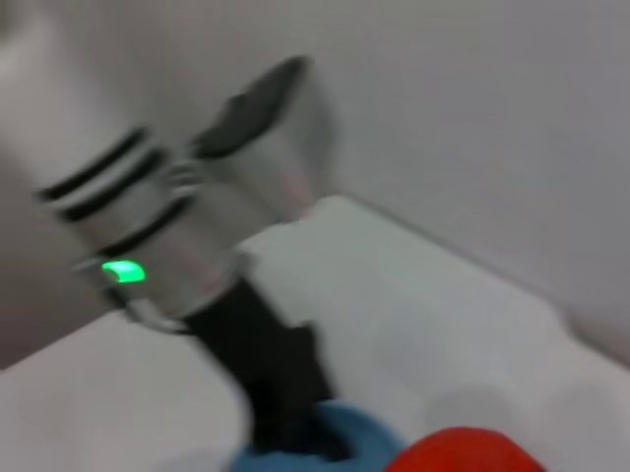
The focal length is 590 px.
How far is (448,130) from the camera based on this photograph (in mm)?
515

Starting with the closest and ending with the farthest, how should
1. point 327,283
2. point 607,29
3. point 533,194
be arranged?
point 607,29 → point 533,194 → point 327,283

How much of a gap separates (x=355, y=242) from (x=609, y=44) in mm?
409

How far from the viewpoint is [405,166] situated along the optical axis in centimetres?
59.9

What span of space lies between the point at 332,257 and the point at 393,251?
7.4 cm

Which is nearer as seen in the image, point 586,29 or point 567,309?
point 586,29

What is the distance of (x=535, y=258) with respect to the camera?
0.53m

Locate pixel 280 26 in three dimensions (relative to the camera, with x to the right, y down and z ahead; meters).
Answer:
(-0.043, -0.217, 0.614)

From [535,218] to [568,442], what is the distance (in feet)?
0.58

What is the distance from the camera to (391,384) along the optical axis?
53.1 cm

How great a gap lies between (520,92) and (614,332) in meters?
0.23

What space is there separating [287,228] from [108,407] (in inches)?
12.26

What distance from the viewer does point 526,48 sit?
0.40 metres

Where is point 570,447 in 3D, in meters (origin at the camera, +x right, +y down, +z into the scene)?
(0.188, 0.160, 0.456)

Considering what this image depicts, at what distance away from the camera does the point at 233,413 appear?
552 mm

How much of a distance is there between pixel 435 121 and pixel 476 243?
137 millimetres

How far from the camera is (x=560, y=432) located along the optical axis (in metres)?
0.47

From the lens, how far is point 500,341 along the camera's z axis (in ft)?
1.77

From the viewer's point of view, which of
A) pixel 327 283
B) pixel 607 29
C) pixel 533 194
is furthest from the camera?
pixel 327 283

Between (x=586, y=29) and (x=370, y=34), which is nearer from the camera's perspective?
(x=586, y=29)

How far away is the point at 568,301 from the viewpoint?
0.54 m

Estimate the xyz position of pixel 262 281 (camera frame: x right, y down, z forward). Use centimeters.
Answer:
(-7.1, 5.3, 70.8)

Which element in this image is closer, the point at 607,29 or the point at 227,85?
the point at 607,29
